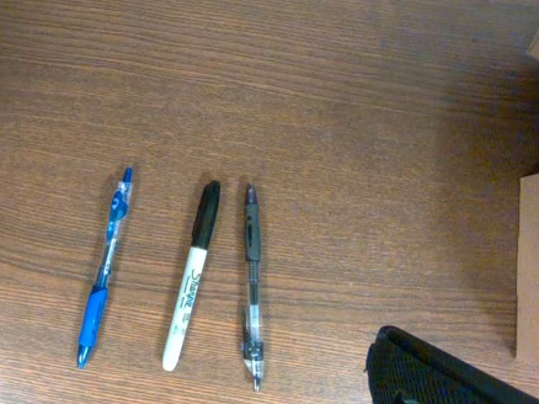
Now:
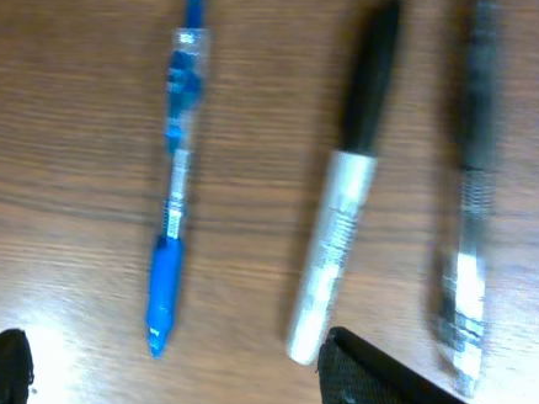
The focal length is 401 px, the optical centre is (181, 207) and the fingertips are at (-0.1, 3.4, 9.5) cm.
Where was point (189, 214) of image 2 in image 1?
[112, 277]
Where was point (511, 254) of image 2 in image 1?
[274, 308]
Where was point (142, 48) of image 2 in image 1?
[99, 187]
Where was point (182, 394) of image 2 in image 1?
[92, 402]
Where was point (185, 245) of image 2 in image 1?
[107, 295]
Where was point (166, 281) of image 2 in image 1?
[94, 314]
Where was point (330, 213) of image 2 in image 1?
[186, 278]
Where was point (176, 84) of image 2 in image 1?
[115, 206]
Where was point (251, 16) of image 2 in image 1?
[154, 180]
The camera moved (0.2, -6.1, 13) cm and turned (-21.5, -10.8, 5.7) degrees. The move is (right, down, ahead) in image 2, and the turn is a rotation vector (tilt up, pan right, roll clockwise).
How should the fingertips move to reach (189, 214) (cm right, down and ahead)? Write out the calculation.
Match in image 1: (112, 277)
Lens distortion: small
Corrected for the turn = (112, 277) rotated by (21.5, 10.8, -5.7) degrees = (189, 127)
Parallax in y = 127 - 214 = -87 px
Pixels from centre = 127 - 207 = -80 px
Depth = (focal length * move down - pixels from centre * move ahead) / parallax = (401 * (-6.1) - (-80) * 13) / (-87) = (-2446.1 - (-1040)) / (-87) = -1406.1 / (-87) = 16.2 cm
Right of the camera = (x - centre x) * depth / focal length = (189 - 181) * 16.2 / 401 = 0.3 cm
Down from the camera = (y - centre y) * depth / focal length = (214 - 207) * 16.2 / 401 = 0.3 cm
From the fingertips = (right, down, depth) - fingertips = (0.3, 0.3, 16.2) - (-0.1, 3.4, 9.5) = (0.4, -3.1, 6.7) cm
Between the fingers? no
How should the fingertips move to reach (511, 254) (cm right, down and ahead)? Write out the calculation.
Match in image 1: (274, 308)
Lens distortion: small
Corrected for the turn = (274, 308) rotated by (21.5, 10.8, -5.7) degrees = (359, 142)
Parallax in x = 359 - 511 = -152 px
Pixels from centre = 359 - 181 = 178 px
Depth = (focal length * move right - pixels from centre * move ahead) / parallax = (401 * 0.2 - 178 * 13) / (-152) = (80.2 - 2314) / (-152) = -2233.8 / (-152) = 14.7 cm
Right of the camera: about 12.3 cm
Down from the camera: about 1.7 cm
From the fingertips = (right, down, depth) - fingertips = (12.3, 1.7, 14.7) - (-0.1, 3.4, 9.5) = (12.4, -1.7, 5.2) cm
Between the fingers? no
